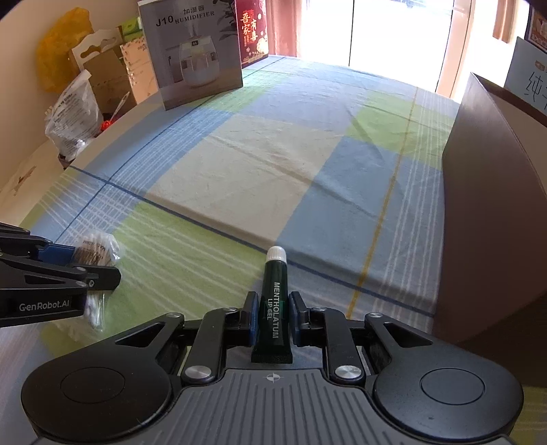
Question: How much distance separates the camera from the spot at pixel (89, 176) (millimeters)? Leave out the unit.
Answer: 264

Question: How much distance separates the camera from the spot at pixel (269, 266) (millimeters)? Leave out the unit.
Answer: 161

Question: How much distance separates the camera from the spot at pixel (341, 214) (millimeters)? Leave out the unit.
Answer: 208

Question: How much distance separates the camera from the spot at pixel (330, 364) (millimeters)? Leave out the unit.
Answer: 62

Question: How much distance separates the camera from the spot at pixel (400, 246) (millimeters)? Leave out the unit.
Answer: 187

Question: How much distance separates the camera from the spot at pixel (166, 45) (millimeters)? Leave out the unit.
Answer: 254

